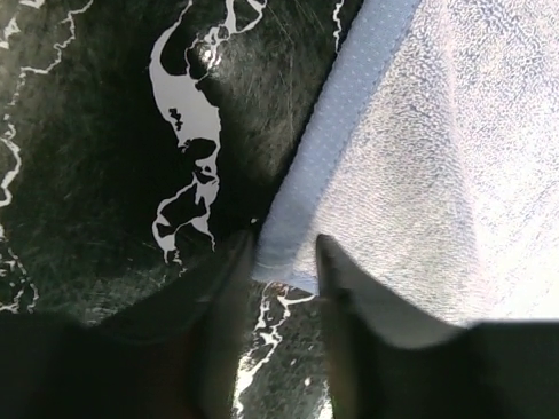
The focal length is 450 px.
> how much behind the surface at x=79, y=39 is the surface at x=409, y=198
5.9 cm
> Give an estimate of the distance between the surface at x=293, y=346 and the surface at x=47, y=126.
12.2 cm
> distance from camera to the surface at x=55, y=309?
14.1 cm
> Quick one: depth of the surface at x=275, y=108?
13.6 cm
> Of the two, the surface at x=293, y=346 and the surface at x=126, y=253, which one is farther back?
the surface at x=293, y=346
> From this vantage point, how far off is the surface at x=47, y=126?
11.7 cm
